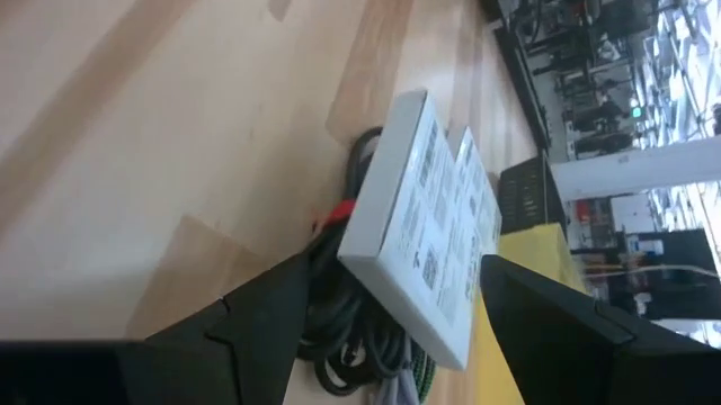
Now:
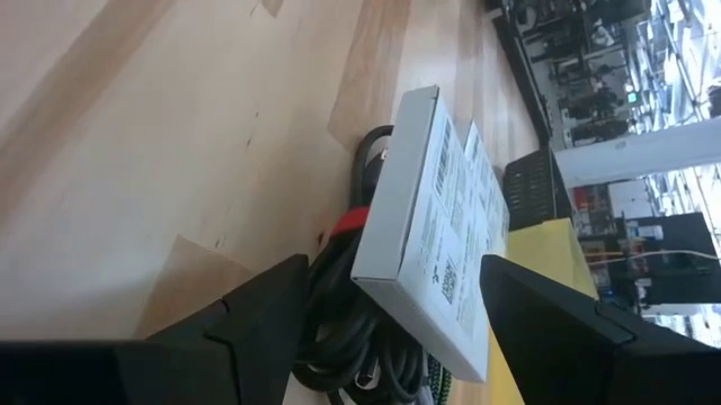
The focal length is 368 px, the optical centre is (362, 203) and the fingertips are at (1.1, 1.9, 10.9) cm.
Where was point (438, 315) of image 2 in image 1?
[418, 298]
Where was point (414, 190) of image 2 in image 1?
[397, 182]
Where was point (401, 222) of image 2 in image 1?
[384, 209]
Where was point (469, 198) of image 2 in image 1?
[454, 196]
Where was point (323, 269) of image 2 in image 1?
[314, 255]
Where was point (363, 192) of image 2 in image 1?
[355, 186]
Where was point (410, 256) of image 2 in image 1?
[391, 239]
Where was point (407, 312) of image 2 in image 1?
[388, 292]
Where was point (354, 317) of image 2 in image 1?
[339, 295]
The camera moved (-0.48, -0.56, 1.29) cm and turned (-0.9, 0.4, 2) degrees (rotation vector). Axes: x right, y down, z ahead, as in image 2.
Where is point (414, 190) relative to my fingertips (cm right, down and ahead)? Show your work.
In image 1: (397, 182)
Lens distortion: small
Corrected for the turn = (397, 182) rotated by (0.9, -0.4, -2) degrees = (394, 175)
Shift in x = 394 − 414 = -20 px
Pixels from centre = 394 − 362 = 32 px
Depth = (focal length × move right − pixels from centre × move ahead) / shift = (368 × (-0.48) − 32 × 1.29) / (-20) = (-176.64 − 41.28) / (-20) = -217.92 / (-20) = 10.9 cm
Right of the camera = (x − centre x) × depth / focal length = (414 − 362) × 10.9 / 368 = 1.5 cm
Down from the camera = (y − centre y) × depth / focal length = (190 − 203) × 10.9 / 368 = -0.4 cm
From the fingertips = (right, down, depth) − fingertips = (1.5, -0.4, 10.9) − (1.1, 1.9, 10.9) = (0.4, -2.3, 0.0) cm
If I closed now, would that point be between the fingertips? no
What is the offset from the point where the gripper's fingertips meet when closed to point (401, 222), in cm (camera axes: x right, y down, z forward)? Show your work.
In image 1: (384, 209)
Lens distortion: small
Corrected for the turn = (384, 209) rotated by (0.9, -0.4, -2) degrees = (382, 202)
Shift in y = 202 − 222 = -20 px
Pixels from centre = 202 − 203 = -1 px
Depth = (focal length × move down − pixels from centre × move ahead) / shift = (368 × (-0.56) − (-1) × 1.29) / (-20) = (-206.08 − (-1.29)) / (-20) = -204.79 / (-20) = 10.2 cm
Right of the camera = (x − centre x) × depth / focal length = (401 − 362) × 10.2 / 368 = 1.1 cm
Down from the camera = (y − centre y) × depth / focal length = (222 − 203) × 10.2 / 368 = 0.5 cm
From the fingertips = (right, down, depth) − fingertips = (1.1, 0.5, 10.2) − (1.1, 1.9, 10.9) = (0.0, -1.4, -0.7) cm
If I closed now, would that point be between the fingertips? maybe
